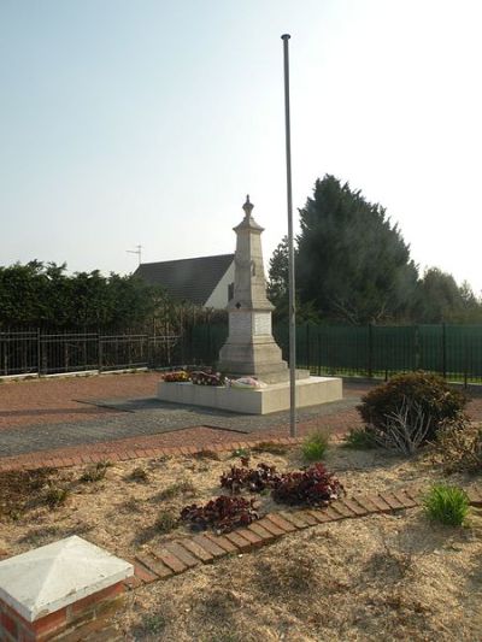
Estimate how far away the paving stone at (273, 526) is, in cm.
382.8
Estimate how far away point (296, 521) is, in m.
3.97
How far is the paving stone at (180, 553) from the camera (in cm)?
347.9
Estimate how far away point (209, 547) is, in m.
3.58
